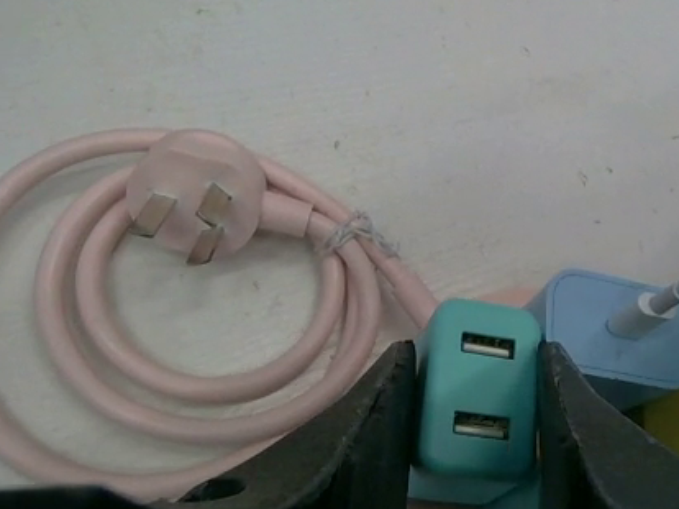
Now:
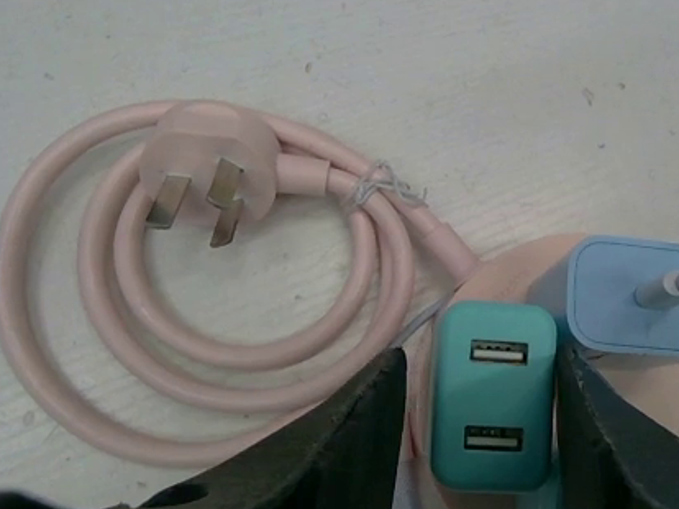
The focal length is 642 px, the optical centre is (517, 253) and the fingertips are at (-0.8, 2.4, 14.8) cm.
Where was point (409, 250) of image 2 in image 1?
[377, 298]
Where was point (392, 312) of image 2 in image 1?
[355, 354]
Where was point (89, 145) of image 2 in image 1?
[68, 166]
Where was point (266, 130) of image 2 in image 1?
[257, 168]
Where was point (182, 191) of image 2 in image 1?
[166, 210]
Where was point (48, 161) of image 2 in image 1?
[30, 169]
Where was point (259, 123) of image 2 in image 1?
[253, 161]
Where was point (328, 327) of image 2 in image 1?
[288, 365]
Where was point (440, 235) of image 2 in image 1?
[409, 285]
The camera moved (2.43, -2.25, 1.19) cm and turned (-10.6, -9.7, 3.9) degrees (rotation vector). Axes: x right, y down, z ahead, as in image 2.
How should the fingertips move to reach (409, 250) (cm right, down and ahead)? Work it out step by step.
Same point in image 1: (377, 298)
Lens distortion: small
With the camera's turn undone = (377, 298) rotated by (10.6, 9.7, -3.9) degrees = (487, 185)
Parallax in x = 487 − 409 = 78 px
Pixels from centre = 487 − 517 = -30 px
Depth = (focal length × move right − pixels from centre × move ahead) / parallax = (642 × 2.43 − (-30) × 1.19) / 78 = (1560.06 − (-35.7)) / 78 = 1595.76 / 78 = 20.5 cm
Right of the camera = (x − centre x) × depth / focal length = (409 − 517) × 20.5 / 642 = -3.4 cm
Down from the camera = (y − centre y) × depth / focal length = (250 − 253) × 20.5 / 642 = -0.1 cm
Offset = (right, down, depth) − fingertips = (-3.4, -0.1, 20.5) − (-0.8, 2.4, 14.8) = (-2.6, -2.5, 5.7) cm
Between the fingers? no
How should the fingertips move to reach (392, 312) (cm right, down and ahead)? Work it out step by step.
Same point in image 1: (355, 354)
Lens distortion: small
With the camera's turn undone = (355, 354) rotated by (10.6, 9.7, -3.9) degrees = (471, 240)
Parallax in x = 471 − 392 = 79 px
Pixels from centre = 471 − 517 = -46 px
Depth = (focal length × move right − pixels from centre × move ahead) / parallax = (642 × 2.43 − (-46) × 1.19) / 79 = (1560.06 − (-54.74)) / 79 = 1614.8 / 79 = 20.4 cm
Right of the camera = (x − centre x) × depth / focal length = (392 − 517) × 20.4 / 642 = -4.0 cm
Down from the camera = (y − centre y) × depth / focal length = (312 − 253) × 20.4 / 642 = 1.9 cm
Offset = (right, down, depth) − fingertips = (-4.0, 1.9, 20.4) − (-0.8, 2.4, 14.8) = (-3.2, -0.5, 5.6) cm
Between the fingers? no
